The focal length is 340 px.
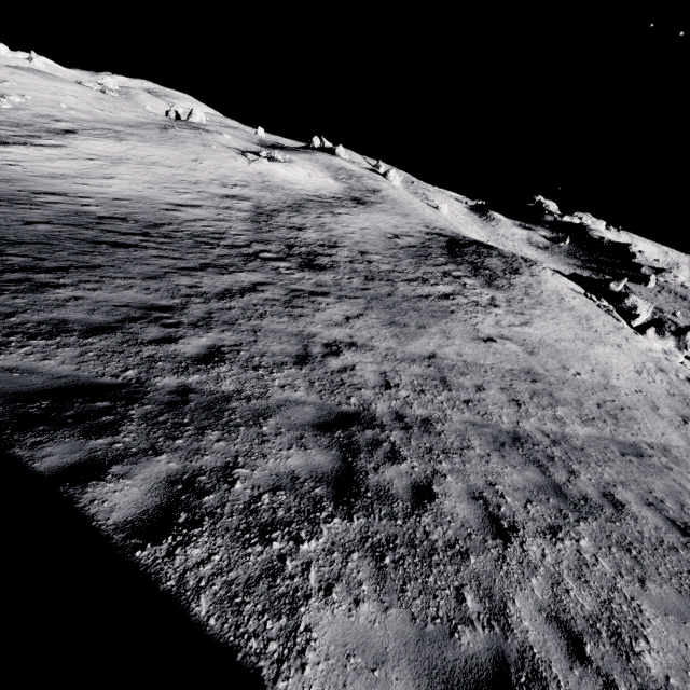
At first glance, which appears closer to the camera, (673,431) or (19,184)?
(673,431)

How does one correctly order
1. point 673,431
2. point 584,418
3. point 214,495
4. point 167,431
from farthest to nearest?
point 673,431 → point 584,418 → point 167,431 → point 214,495

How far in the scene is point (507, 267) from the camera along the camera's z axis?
27.7m

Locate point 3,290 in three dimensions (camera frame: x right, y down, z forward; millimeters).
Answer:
(-7271, -1160, 7352)

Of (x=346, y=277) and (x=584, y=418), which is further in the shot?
(x=346, y=277)

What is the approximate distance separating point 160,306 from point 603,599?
9961mm

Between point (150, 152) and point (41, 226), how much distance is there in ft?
73.0

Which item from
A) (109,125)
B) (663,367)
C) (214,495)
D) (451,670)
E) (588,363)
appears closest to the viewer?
(451,670)

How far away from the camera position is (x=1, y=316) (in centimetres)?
636

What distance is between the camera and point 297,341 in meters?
9.29

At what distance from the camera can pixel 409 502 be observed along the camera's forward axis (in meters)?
4.64

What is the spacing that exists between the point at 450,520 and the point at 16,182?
2496 cm

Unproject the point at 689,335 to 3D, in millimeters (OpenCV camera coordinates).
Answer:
(24212, -644, 24250)

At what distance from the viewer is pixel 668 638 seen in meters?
3.78

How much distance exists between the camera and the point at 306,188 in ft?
127

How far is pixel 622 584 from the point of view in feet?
14.3

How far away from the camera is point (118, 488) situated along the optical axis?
11.2ft

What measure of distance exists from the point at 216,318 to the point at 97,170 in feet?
74.3

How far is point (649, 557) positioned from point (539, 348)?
1147cm

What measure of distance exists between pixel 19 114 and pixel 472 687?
4368 cm

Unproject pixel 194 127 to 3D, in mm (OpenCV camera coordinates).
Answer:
(-18773, -27116, 43062)

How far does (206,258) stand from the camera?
572 inches

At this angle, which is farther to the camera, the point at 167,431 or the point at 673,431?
the point at 673,431
